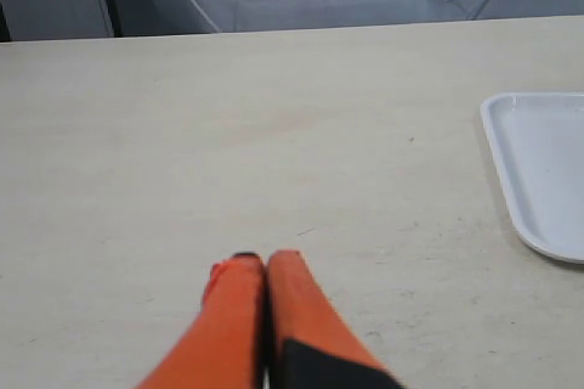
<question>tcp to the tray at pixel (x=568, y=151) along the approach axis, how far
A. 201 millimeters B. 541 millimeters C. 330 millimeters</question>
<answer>C. 330 millimeters</answer>
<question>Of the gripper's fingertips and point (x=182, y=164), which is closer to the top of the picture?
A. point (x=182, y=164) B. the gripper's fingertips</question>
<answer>A. point (x=182, y=164)</answer>
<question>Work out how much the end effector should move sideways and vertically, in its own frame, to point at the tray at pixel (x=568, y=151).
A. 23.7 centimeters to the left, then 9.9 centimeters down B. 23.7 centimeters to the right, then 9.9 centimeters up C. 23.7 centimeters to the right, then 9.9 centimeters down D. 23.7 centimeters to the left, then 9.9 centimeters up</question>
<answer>C. 23.7 centimeters to the right, then 9.9 centimeters down</answer>
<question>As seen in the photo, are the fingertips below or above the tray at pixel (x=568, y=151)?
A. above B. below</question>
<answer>B. below</answer>
